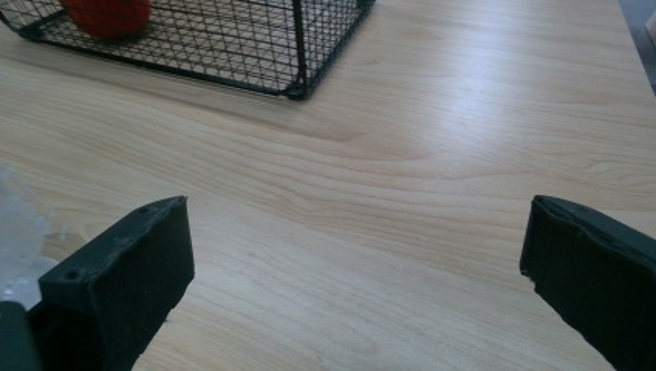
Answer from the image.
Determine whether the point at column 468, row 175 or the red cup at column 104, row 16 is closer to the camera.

point at column 468, row 175

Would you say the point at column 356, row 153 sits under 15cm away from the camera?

No.

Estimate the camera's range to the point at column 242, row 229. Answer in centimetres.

18.8

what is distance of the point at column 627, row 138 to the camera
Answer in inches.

8.9

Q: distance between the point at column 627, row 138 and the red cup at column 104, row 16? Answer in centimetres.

43.0

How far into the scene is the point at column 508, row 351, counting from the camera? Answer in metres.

0.144

